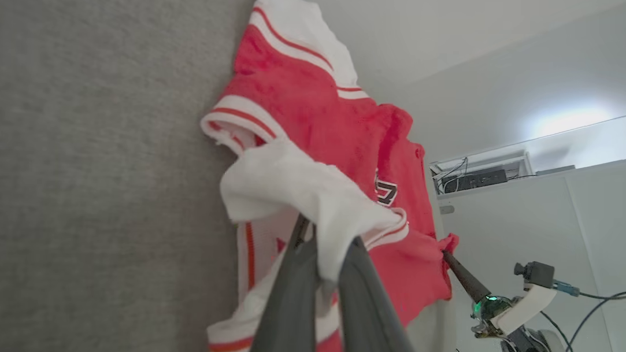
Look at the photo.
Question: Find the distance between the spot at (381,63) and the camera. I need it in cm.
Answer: 60.7 cm

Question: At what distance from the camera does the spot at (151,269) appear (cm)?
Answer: 11.9 cm

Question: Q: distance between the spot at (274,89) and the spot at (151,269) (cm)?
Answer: 12.2 cm

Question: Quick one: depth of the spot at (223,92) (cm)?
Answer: 16.5 cm

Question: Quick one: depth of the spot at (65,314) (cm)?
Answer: 9.6 cm

